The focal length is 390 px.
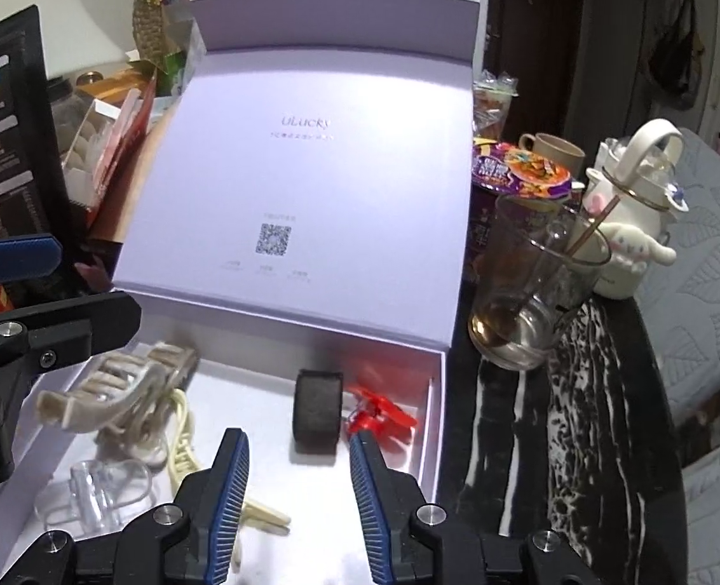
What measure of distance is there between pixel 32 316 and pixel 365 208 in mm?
185

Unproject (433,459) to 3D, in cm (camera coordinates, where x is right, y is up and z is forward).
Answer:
(3.6, -7.6, 16.9)

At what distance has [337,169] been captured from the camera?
0.777ft

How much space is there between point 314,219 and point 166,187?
112 mm

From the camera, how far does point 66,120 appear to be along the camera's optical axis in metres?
0.316

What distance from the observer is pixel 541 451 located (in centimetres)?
22.8

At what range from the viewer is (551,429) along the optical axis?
24.1 centimetres

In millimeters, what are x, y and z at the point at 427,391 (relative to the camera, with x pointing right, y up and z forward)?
(40, -56, 219)

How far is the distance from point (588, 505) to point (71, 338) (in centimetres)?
28.5

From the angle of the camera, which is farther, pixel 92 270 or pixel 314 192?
pixel 92 270

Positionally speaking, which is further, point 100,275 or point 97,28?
point 97,28

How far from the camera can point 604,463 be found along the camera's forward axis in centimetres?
22.1

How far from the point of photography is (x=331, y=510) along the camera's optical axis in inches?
7.35

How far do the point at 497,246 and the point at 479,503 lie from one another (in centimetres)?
15.9

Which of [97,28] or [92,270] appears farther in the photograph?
[97,28]

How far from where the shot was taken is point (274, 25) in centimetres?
25.7

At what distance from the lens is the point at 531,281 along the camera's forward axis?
232 millimetres
